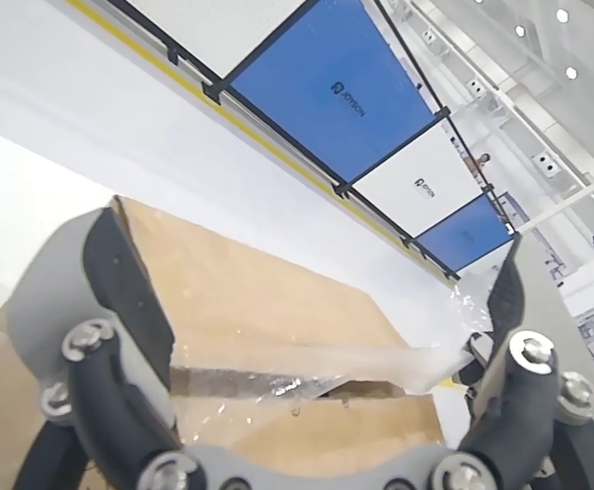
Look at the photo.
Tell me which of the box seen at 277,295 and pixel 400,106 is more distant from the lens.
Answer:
pixel 400,106
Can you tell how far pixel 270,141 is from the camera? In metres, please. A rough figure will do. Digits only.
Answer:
2.82
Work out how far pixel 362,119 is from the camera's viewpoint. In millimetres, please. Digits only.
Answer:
2900
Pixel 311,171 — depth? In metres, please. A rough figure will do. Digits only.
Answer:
3.16
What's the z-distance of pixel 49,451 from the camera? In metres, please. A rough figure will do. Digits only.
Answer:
0.08
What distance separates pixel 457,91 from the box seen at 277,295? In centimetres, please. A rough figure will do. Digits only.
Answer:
724
